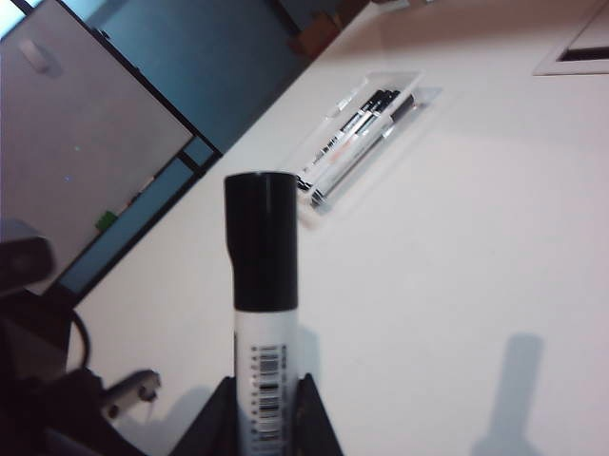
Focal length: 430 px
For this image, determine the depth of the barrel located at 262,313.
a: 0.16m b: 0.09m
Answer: b
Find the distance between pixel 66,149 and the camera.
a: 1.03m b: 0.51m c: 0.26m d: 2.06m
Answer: d
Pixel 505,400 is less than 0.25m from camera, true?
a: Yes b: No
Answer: a
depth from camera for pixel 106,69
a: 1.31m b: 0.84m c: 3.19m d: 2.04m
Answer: d
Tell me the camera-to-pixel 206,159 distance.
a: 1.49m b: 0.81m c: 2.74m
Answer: c
